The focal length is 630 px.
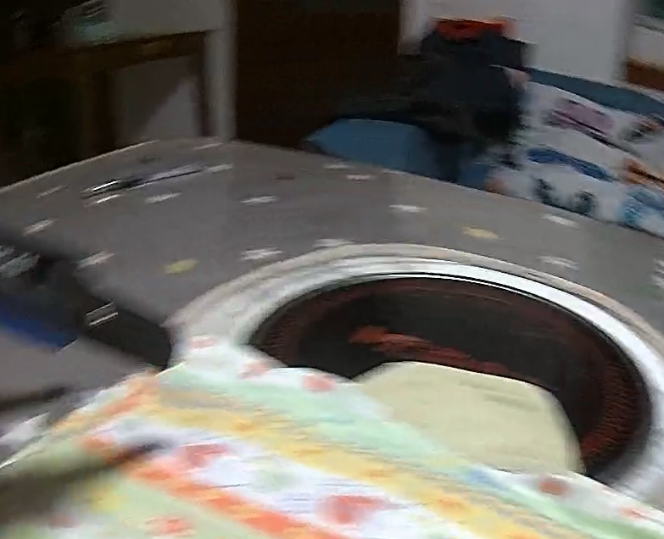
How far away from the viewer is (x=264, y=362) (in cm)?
30.5

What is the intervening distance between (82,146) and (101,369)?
7.384 ft

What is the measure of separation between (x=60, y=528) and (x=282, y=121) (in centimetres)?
268.3

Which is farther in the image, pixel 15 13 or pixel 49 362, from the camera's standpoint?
pixel 15 13

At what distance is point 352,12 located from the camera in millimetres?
2455

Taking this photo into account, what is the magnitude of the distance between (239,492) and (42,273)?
103mm

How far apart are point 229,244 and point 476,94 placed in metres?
1.442

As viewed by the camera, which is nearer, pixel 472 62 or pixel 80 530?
pixel 80 530

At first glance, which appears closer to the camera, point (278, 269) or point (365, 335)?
point (365, 335)

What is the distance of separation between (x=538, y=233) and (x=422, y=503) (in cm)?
39.1

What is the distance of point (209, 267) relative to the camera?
1.492 ft

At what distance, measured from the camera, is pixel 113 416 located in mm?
260

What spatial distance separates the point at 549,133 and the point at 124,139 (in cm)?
228.9

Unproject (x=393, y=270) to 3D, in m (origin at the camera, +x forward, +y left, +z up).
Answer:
(0.462, -0.045, -0.001)

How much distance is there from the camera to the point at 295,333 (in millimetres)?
375

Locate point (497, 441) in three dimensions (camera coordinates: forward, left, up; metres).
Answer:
(0.268, -0.074, -0.075)

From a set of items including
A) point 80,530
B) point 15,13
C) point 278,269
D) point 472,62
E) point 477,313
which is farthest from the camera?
point 15,13

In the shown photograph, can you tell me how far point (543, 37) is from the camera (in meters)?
2.013

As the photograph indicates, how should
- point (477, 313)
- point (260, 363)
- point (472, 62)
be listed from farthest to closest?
point (472, 62) → point (477, 313) → point (260, 363)

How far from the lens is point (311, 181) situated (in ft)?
2.183

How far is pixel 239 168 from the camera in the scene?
713 mm

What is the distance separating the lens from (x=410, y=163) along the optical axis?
5.289 ft

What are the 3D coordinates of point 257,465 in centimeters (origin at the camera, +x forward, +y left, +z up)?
(22.7, 2.8, -7.3)
